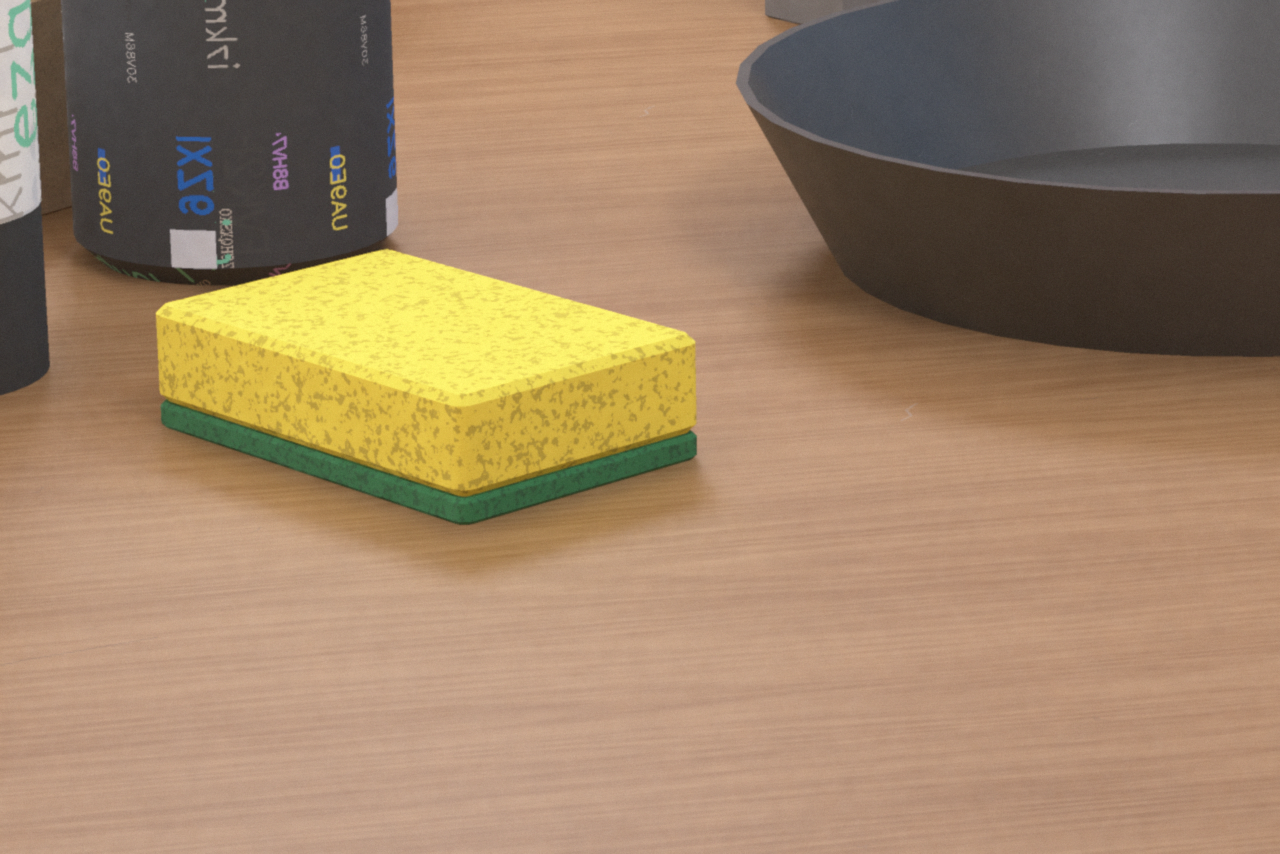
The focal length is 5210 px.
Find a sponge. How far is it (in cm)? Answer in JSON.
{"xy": [428, 384], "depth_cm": 109.4}
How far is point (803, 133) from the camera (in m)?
1.229
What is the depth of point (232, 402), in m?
1.143
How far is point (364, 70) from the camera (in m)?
1.278
